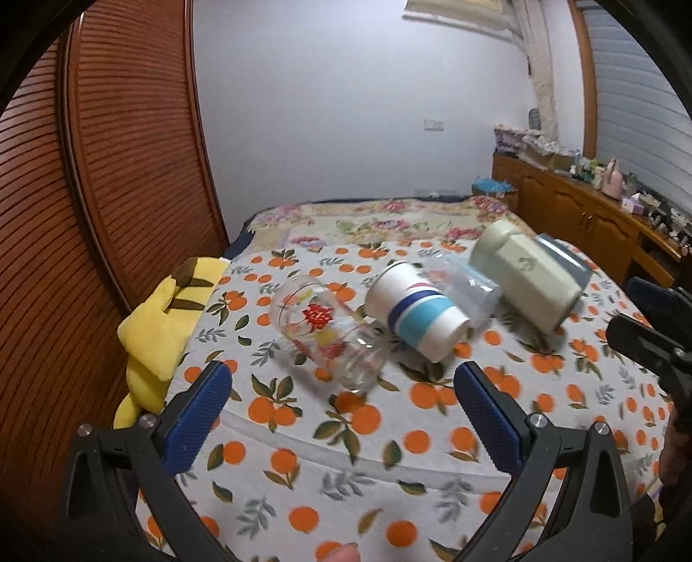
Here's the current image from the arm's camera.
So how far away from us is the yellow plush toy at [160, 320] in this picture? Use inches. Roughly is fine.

16

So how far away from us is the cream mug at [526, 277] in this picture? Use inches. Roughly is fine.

9

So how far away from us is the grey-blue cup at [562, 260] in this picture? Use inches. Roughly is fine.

10

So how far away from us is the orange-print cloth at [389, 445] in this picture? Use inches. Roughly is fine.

7

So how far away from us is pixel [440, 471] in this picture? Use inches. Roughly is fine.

6

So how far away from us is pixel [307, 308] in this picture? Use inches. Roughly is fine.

9

